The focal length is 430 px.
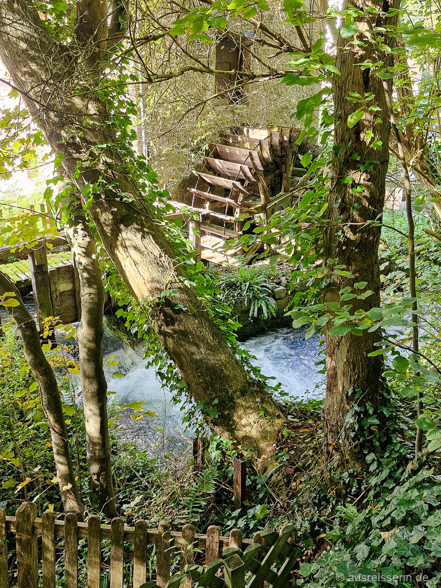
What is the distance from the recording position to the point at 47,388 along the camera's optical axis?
307 cm

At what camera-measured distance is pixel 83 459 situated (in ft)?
14.0

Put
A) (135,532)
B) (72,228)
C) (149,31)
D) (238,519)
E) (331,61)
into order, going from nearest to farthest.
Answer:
1. (331,61)
2. (135,532)
3. (238,519)
4. (72,228)
5. (149,31)

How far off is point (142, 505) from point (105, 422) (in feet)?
2.50

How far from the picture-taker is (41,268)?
6.40 m

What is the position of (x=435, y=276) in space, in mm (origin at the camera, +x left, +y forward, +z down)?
(-1931, 3822, -157)

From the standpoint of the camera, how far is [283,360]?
8.16 metres

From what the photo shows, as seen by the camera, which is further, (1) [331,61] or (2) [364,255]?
(2) [364,255]

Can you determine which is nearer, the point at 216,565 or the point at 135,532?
the point at 216,565

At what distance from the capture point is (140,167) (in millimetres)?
3637

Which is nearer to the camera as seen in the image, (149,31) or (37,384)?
(37,384)

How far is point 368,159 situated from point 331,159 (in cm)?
22

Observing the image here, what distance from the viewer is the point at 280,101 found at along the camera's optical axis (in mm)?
12492

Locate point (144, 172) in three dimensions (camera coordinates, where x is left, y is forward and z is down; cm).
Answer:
(68, 379, -108)

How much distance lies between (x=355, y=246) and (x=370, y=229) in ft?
0.41

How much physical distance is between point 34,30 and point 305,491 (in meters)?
3.49

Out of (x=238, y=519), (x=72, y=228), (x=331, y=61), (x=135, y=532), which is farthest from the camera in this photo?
(x=72, y=228)

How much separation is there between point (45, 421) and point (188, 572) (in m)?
2.62

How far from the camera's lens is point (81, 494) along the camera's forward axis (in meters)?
3.64

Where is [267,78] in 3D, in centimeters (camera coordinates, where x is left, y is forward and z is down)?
(-34, 301, -153)

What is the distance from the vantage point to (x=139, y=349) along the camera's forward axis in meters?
8.27

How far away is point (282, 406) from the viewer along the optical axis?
359cm

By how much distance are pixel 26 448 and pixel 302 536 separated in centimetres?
277
